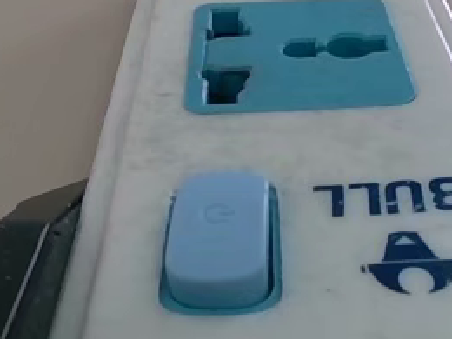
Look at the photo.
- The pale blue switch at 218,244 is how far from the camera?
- 6.9 centimetres.
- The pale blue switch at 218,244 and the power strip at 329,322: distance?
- 1.3 centimetres.
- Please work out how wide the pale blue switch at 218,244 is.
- 1.0 centimetres.
